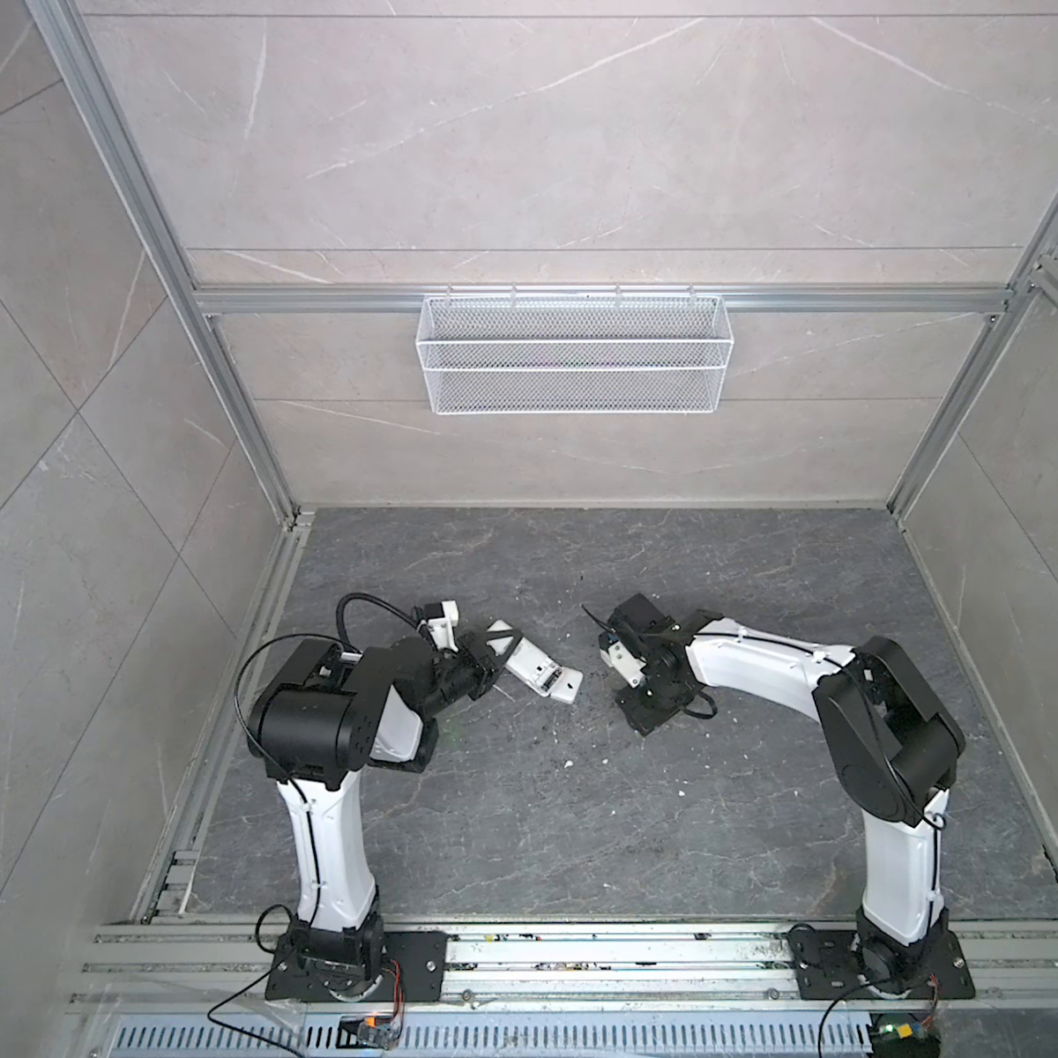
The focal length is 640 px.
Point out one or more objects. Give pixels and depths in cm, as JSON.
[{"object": "white remote control", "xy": [530, 662], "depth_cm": 94.1}, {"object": "aluminium front rail", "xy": [493, 964], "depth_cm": 76.6}, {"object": "white wire mesh basket", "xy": [474, 362], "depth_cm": 90.0}, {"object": "left aluminium frame post", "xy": [77, 50], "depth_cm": 70.1}]
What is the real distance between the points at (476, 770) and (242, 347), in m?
0.743
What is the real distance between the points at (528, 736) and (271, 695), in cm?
44.8
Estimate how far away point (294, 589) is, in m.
1.113
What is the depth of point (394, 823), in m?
0.859
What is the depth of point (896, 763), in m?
0.517
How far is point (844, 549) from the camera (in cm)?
117.4
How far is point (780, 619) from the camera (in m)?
1.070
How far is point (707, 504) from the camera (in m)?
1.250
